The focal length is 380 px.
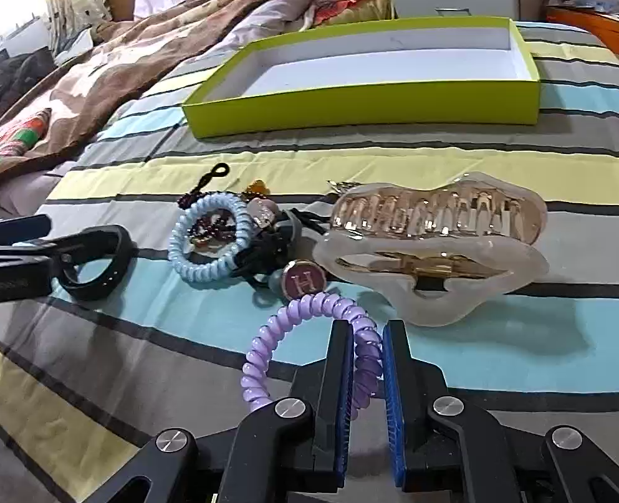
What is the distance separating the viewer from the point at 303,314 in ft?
0.46

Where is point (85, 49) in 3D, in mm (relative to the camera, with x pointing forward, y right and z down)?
(1968, -1546, -1288)

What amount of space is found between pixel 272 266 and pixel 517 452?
0.470 ft

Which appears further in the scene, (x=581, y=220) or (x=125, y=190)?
(x=125, y=190)

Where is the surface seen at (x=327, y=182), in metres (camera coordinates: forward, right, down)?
(0.227, 0.010, -0.041)

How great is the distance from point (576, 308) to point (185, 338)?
0.18m

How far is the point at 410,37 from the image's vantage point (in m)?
0.33

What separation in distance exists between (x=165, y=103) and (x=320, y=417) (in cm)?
44.1

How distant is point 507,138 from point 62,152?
0.70 metres

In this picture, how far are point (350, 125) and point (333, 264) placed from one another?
0.468ft

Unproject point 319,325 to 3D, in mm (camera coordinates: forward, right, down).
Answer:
(168, 4, 33)

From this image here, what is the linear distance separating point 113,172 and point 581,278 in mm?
379

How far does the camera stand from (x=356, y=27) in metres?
0.34

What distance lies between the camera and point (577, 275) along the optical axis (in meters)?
0.14

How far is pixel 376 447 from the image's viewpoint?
0.12 m

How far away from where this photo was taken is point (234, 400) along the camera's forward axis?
151 mm

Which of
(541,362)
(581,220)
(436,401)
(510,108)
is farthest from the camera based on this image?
(510,108)

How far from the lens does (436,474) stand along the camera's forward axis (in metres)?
0.06

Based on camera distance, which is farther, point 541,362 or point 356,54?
point 356,54

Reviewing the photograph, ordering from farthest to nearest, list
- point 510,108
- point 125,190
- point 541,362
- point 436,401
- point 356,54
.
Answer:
point 356,54, point 125,190, point 510,108, point 541,362, point 436,401

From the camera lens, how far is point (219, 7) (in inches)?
41.99

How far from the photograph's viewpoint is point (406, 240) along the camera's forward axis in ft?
0.42

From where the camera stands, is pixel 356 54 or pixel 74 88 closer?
pixel 356 54
